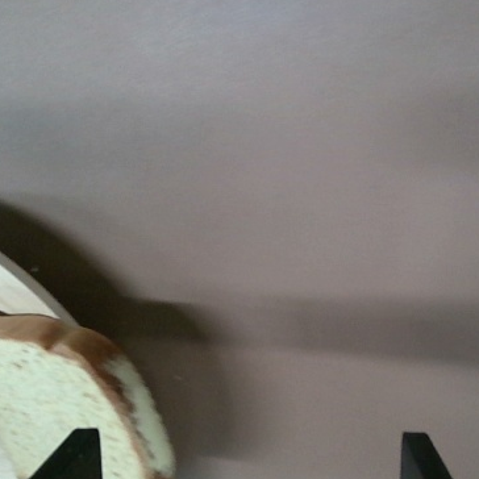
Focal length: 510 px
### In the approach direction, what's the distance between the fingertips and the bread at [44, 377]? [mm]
Around 74 millimeters.

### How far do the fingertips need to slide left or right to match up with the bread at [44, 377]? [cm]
10.3 centimeters left.

